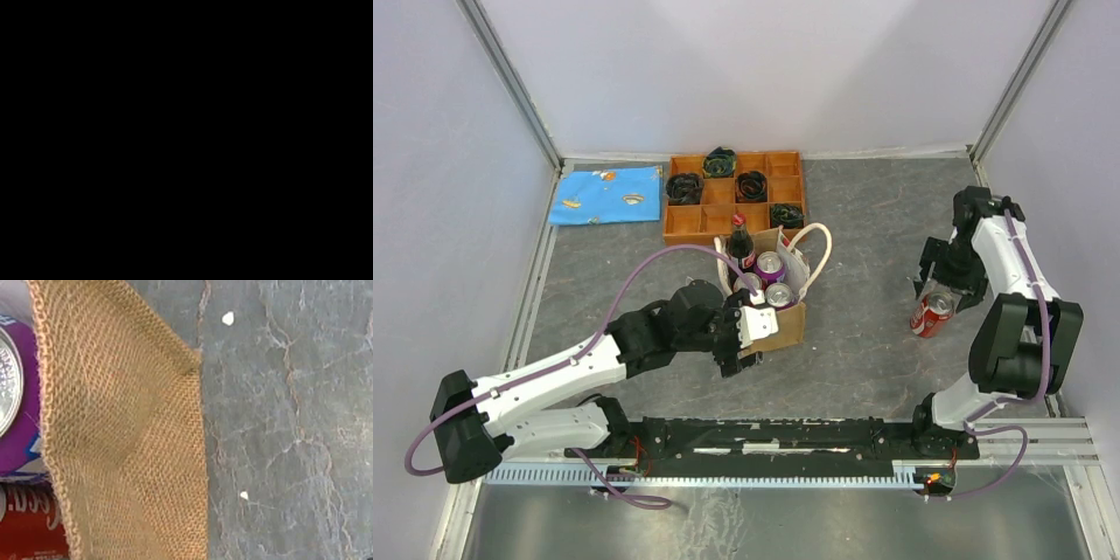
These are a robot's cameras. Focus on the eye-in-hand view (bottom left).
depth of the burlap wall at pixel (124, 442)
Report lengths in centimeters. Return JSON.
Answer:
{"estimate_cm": 23.3}
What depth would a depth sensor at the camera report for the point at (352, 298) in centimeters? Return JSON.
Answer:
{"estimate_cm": 30.2}
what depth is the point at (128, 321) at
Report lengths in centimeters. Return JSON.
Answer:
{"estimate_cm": 23.7}
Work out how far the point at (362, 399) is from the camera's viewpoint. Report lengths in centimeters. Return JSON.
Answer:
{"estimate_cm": 28.9}
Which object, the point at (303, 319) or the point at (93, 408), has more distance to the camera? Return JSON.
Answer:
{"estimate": "point at (303, 319)"}
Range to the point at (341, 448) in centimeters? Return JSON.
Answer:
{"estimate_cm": 28.7}
